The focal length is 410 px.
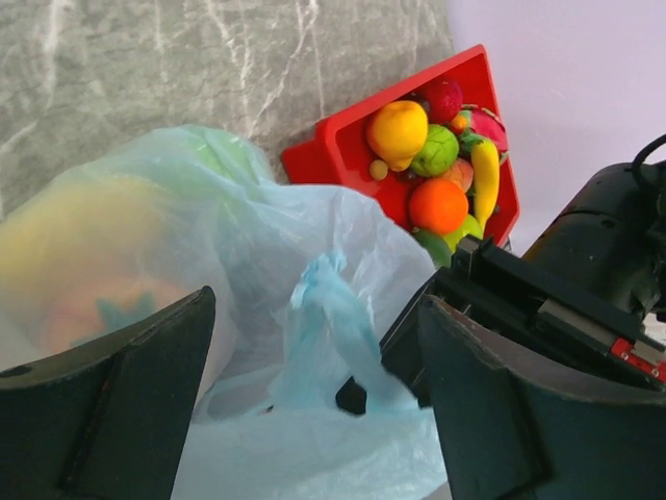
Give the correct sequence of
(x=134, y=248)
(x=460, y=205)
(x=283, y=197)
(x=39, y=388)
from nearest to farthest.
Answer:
(x=39, y=388) < (x=134, y=248) < (x=283, y=197) < (x=460, y=205)

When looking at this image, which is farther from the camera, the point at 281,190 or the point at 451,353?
the point at 281,190

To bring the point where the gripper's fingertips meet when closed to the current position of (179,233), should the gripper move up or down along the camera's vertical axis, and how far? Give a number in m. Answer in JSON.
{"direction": "up", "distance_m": 0.028}

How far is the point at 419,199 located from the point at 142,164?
1.242 feet

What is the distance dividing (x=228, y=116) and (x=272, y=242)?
0.17 m

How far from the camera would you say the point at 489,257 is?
187 millimetres

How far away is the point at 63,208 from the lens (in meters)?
0.20

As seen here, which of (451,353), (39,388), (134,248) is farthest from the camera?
(134,248)

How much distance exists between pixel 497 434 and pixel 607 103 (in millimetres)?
801

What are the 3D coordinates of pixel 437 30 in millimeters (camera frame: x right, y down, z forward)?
(177, -371, 676)

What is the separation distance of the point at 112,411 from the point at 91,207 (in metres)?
0.16

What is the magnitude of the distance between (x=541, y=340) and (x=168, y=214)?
0.20 m

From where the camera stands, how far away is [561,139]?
748 mm

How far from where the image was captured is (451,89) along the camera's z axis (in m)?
0.54

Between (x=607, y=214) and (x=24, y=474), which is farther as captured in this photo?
(x=607, y=214)

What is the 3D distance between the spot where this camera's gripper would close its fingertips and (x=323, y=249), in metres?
0.11

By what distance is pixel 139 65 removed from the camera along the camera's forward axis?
302mm

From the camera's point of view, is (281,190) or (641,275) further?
(281,190)

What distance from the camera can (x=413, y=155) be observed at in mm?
490

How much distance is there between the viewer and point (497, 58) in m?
0.75

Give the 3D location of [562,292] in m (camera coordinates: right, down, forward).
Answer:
(0.098, 0.017, 0.171)

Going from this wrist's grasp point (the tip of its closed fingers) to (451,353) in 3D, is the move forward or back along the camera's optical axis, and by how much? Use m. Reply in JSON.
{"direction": "back", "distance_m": 0.040}

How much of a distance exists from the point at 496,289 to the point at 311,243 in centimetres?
11.2

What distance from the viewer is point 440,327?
0.393 ft

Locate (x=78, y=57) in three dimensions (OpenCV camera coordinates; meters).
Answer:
(-0.170, -0.131, 0.271)

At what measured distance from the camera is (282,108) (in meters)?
0.41

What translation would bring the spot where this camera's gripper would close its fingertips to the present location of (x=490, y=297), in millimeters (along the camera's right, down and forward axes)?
(80, 3, 39)
